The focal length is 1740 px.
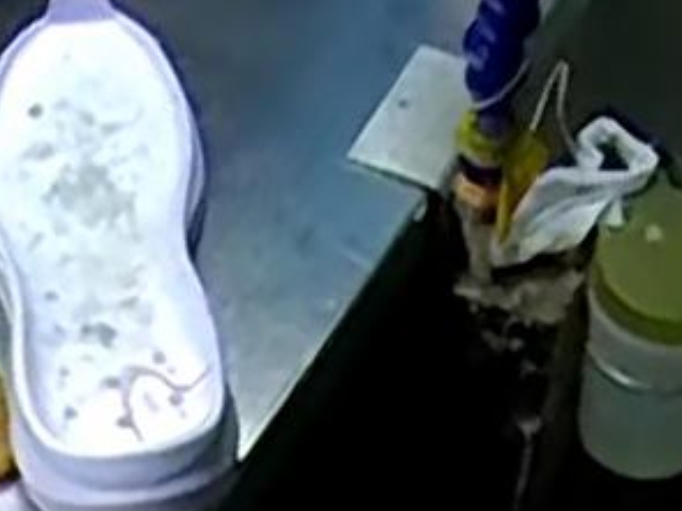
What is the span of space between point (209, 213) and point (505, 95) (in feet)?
0.450

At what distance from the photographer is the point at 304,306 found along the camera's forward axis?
2.386 feet

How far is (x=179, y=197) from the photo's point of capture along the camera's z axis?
73.4cm

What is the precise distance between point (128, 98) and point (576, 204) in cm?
21.4

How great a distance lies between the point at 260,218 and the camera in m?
0.760

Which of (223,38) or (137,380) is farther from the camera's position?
(223,38)

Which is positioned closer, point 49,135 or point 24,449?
point 24,449

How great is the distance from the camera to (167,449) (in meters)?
0.615

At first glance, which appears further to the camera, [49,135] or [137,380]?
[49,135]

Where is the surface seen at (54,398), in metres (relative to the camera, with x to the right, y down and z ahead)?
(-0.109, 0.055, 0.662)

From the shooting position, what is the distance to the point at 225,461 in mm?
647

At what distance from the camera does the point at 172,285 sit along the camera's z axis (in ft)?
2.260

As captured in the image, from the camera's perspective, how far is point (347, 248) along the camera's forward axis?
2.485 feet

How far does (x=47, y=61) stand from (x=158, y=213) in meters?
0.100

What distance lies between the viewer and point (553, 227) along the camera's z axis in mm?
814

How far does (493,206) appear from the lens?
0.761m

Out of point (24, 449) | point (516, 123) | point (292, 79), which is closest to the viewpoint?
point (24, 449)

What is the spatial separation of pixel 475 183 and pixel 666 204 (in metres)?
0.109

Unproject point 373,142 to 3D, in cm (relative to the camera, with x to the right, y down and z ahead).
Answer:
(1.5, -5.1, 79.3)

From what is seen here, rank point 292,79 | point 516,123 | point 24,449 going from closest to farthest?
point 24,449, point 516,123, point 292,79

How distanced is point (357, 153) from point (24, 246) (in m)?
0.164

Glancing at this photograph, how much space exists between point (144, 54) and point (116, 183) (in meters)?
0.073

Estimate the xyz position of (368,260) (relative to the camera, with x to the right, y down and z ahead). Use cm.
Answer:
(1.2, 0.2, 74.8)
